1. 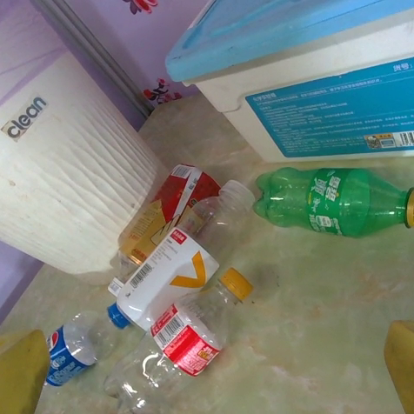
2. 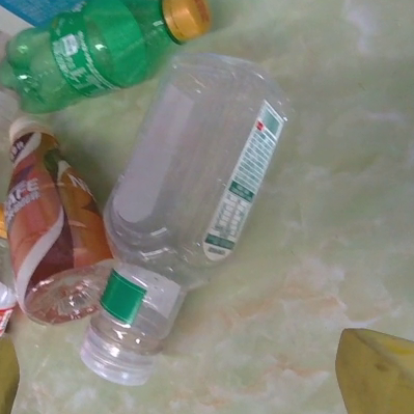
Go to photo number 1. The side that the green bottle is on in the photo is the right.
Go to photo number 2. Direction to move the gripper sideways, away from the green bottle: right.
